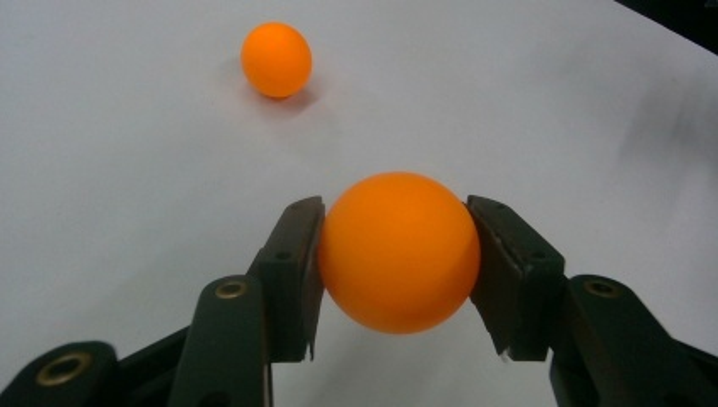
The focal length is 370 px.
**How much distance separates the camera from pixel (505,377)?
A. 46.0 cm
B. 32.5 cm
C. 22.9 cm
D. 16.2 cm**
D.

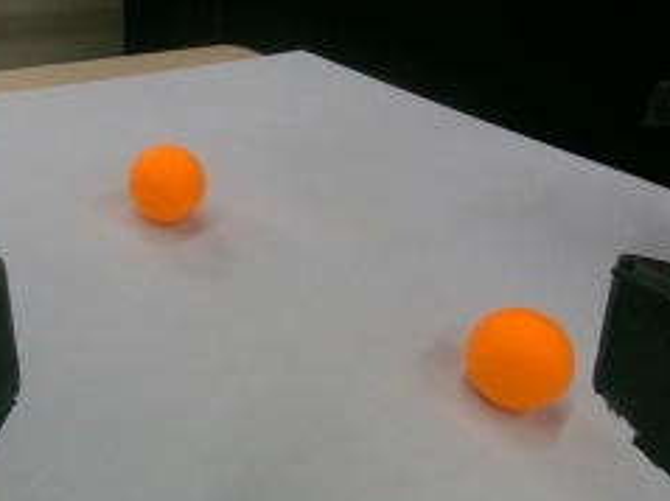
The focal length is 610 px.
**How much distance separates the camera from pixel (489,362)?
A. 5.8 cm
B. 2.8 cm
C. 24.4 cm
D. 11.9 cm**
C.

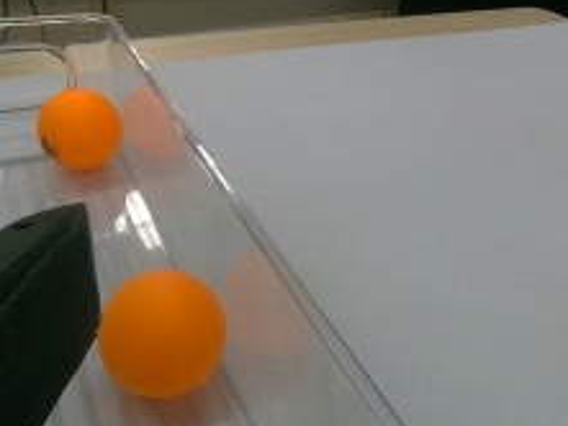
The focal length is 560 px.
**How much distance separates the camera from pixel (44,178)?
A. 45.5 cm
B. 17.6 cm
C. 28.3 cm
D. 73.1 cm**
C.

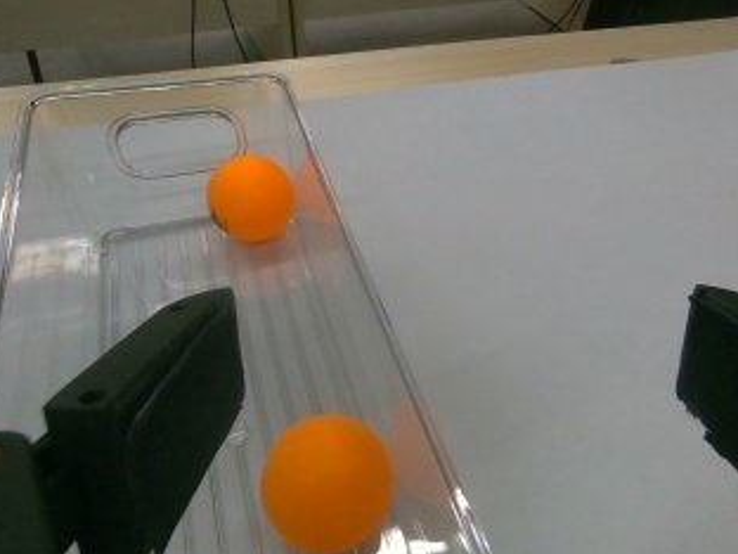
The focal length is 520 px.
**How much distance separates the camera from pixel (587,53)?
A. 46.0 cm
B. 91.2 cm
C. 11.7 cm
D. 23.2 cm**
A.

